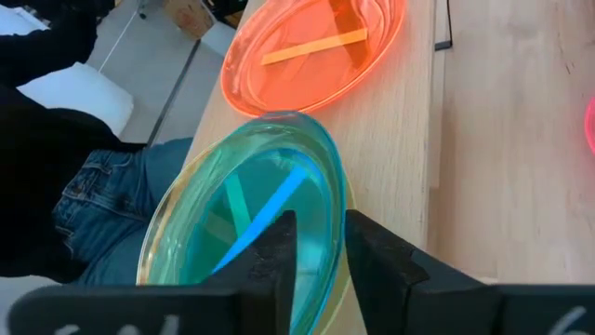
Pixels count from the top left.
Relative to my fingers, the orange plate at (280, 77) is on my left.
The approach-axis offset between the TCP and the orange plate is 0.16 m.
